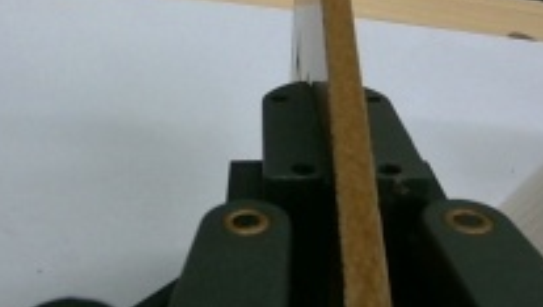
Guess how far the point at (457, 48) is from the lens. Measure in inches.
16.6 in

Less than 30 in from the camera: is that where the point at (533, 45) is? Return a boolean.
true

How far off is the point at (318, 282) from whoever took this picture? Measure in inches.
3.3 in

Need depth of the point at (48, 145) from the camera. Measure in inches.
9.9 in

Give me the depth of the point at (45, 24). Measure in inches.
11.6 in

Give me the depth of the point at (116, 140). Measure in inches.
10.5 in

